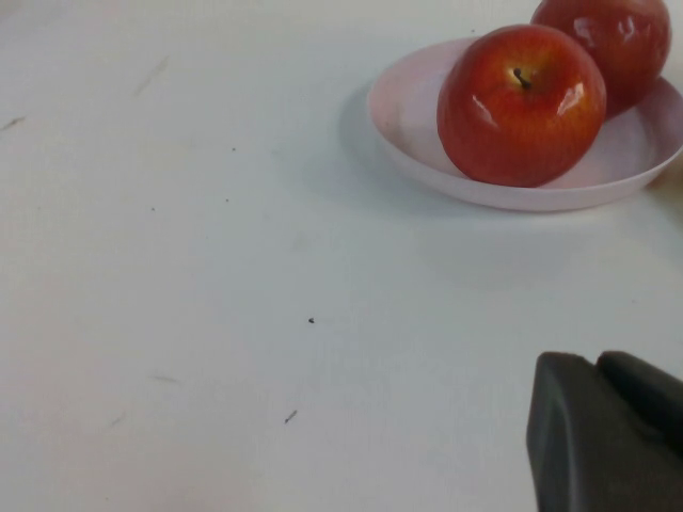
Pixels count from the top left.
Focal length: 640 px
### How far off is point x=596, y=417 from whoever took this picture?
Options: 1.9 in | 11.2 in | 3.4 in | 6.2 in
3.4 in

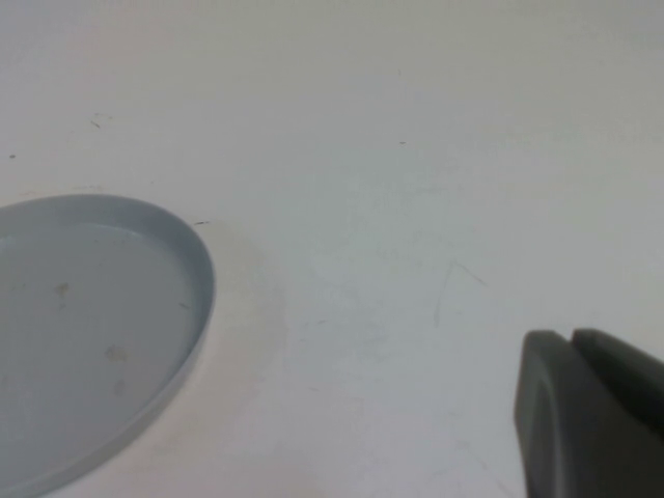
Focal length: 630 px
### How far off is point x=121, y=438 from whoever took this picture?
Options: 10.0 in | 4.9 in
10.0 in

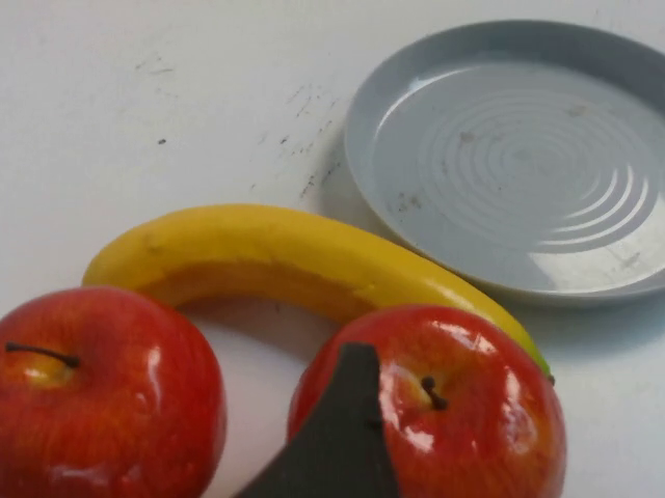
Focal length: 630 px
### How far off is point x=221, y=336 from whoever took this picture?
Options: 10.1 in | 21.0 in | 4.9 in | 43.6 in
10.1 in

